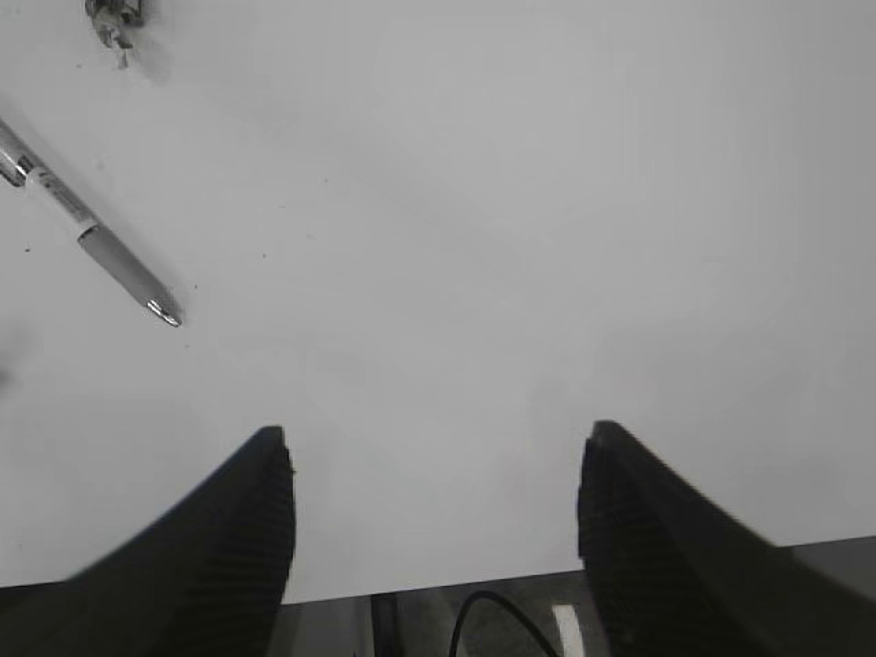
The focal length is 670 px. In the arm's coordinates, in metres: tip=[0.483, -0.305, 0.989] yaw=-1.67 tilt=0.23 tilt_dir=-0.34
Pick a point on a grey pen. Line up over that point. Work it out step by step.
Grey pen: pixel (22, 170)
Going straight down, the gripper lands at: (402, 271)
Offset right in the picture ≈ -0.161 m
Offset up in the picture ≈ 0.046 m
Picture right, in the arm's axes = (cos(yaw), sin(yaw)) = (cos(-1.67), sin(-1.67)) = (-0.099, -0.995)
Picture up, in the arm's axes = (-sin(yaw), cos(yaw)) = (0.995, -0.099)
Move = offset right × picture right + offset up × picture up = -0.161 × (-0.099, -0.995) + 0.046 × (0.995, -0.099) = (0.062, 0.156) m
Target = tip + move = (0.483, -0.305) + (0.062, 0.156) = (0.545, -0.149) m
Distance to move = √(0.062² + 0.156²) = 0.168 m
Lined up before the move (within 0.02 m)? 0.168 ≥ 0.02, so no
